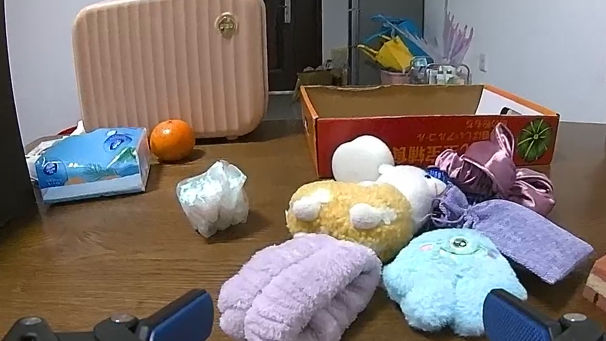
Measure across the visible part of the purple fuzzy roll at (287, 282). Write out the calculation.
Physical size: about 7.1 cm
Endpoints: (253, 256), (346, 328)
Size in pixels = sqrt((346 - 253)^2 + (328 - 256)^2) = 118 px
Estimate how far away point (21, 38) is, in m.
2.24
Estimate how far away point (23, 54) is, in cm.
228.6
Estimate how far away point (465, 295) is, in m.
0.25
